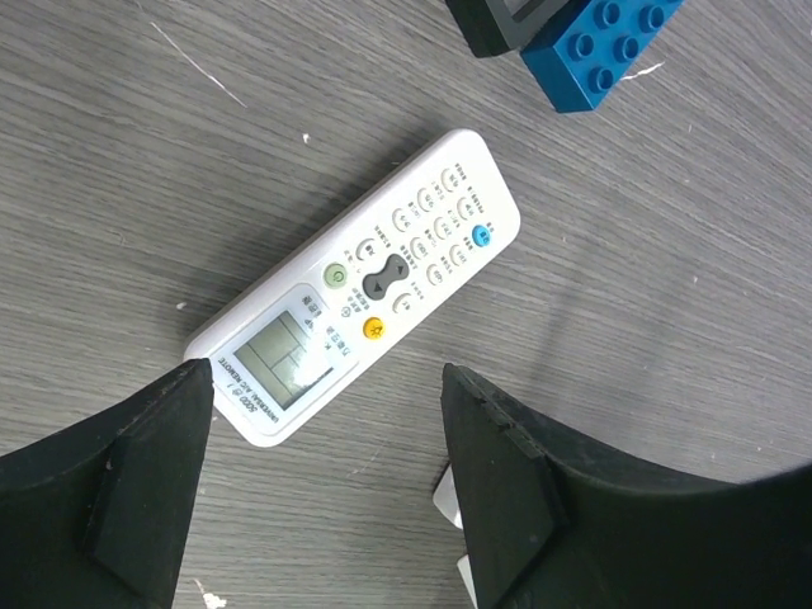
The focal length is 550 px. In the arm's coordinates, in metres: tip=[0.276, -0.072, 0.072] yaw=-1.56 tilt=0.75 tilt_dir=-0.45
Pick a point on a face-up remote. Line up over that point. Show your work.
Face-up remote: pixel (296, 339)
Spot straight below the gripper: (282, 338)
Error right in the picture ≈ 0.005 m
Error up in the picture ≈ -0.001 m
Picture right, in the arm's axes = (cos(yaw), sin(yaw)) = (cos(-1.56), sin(-1.56)) = (0.011, -1.000)
Picture up, in the arm's axes = (-sin(yaw), cos(yaw)) = (1.000, 0.011)
Move = error right * picture right + error up * picture up = 0.005 * (0.011, -1.000) + (-0.001) * (1.000, 0.011) = (-0.001, -0.005) m
New position = tip + move = (0.276, -0.072) + (-0.001, -0.005) = (0.275, -0.077) m
Length of the move = sqrt((-0.001)^2 + (-0.005)^2) = 0.005 m
Lined up already (within 0.02 m)? 0.005 < 0.02, so yes
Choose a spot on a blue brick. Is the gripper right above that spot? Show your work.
Blue brick: pixel (579, 56)
Spot straight below the gripper: (282, 338)
Error right in the picture ≈ 0.114 m
Error up in the picture ≈ 0.097 m
Picture right, in the arm's axes = (cos(yaw), sin(yaw)) = (cos(-1.56), sin(-1.56)) = (0.011, -1.000)
Picture up, in the arm's axes = (-sin(yaw), cos(yaw)) = (1.000, 0.011)
Move = error right * picture right + error up * picture up = 0.114 * (0.011, -1.000) + 0.097 * (1.000, 0.011) = (0.098, -0.113) m
New position = tip + move = (0.276, -0.072) + (0.098, -0.113) = (0.374, -0.185) m
Length of the move = sqrt(0.098^2 + (-0.113)^2) = 0.150 m
Lined up (within 0.02 m)? 0.150 >= 0.02, so no
